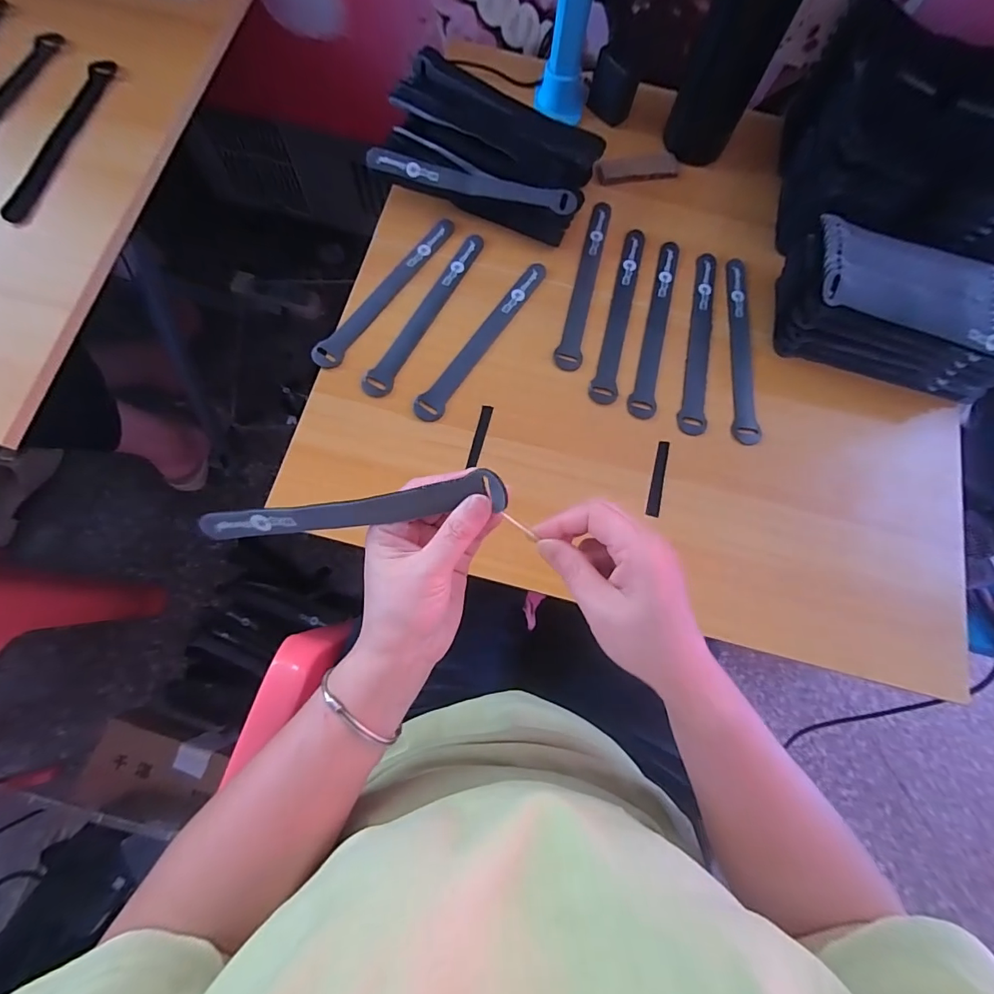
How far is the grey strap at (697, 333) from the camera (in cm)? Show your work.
Endpoints: (702, 254), (691, 435)
Physical span ≈ 17.4 cm
Span in the image = √((702 - 691)² + (435 - 254)²) = 181 px
Focal length ≈ 450 px
Depth = focal length · physical span / span in the image = 450 · 17.4 / 181 = 43.3 cm
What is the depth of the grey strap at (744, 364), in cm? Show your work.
Endpoints: (739, 260), (746, 446)
Physical span ≈ 17.8 cm
Span in the image = √((746 - 739)² + (446 - 260)²) = 186 px
Depth = focal length · physical span / span in the image = 450 · 17.8 / 186 = 43.1 cm
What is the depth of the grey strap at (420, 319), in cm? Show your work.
Endpoints: (476, 234), (369, 395)
Physical span ≈ 18.3 cm
Span in the image = √((476 - 369)² + (395 - 234)²) = 193 px
Depth = focal length · physical span / span in the image = 450 · 18.3 / 193 = 42.7 cm
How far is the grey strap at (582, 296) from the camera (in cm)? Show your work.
Endpoints: (598, 202), (565, 371)
Physical span ≈ 17.0 cm
Span in the image = √((598 - 565)² + (371 - 202)²) = 172 px
Depth = focal length · physical span / span in the image = 450 · 17.0 / 172 = 44.5 cm
